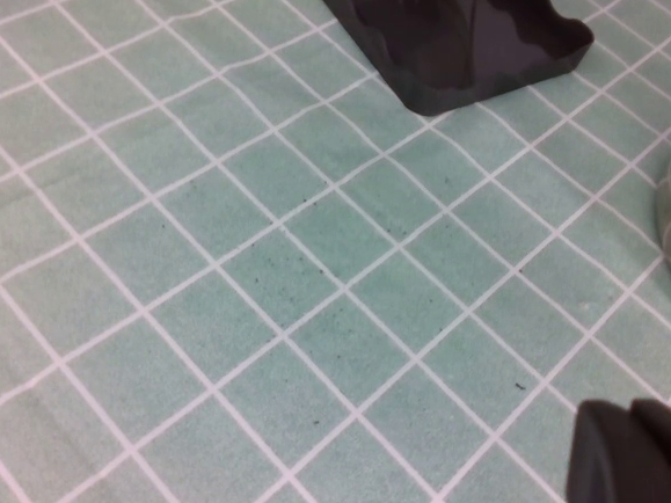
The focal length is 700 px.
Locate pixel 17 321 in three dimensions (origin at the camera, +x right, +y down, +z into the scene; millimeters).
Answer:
(-129, 29, 289)

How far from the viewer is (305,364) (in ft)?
0.985

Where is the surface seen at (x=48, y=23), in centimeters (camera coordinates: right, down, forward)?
(-15.3, -12.1, 38.1)

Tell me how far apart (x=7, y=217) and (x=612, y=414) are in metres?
0.281

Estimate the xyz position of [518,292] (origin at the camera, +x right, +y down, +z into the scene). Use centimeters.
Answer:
(8.9, 2.0, 34.0)

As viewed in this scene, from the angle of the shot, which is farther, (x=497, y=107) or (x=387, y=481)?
(x=497, y=107)

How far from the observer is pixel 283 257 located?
1.073ft

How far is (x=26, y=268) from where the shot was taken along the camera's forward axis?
302 millimetres

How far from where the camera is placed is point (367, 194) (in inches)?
14.04

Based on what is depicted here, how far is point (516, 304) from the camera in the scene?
1.102ft

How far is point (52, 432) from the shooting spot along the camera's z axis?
0.879ft

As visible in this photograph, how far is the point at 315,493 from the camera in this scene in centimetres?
27.2

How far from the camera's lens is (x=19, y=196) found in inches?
12.63

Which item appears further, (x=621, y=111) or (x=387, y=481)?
(x=621, y=111)

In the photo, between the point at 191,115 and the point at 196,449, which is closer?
the point at 196,449

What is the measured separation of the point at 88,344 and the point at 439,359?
149mm

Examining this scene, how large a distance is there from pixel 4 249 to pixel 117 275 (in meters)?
0.048

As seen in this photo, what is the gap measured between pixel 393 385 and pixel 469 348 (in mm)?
42

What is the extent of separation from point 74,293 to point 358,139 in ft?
0.536

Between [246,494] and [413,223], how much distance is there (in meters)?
0.154

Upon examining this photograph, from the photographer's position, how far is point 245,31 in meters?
0.405
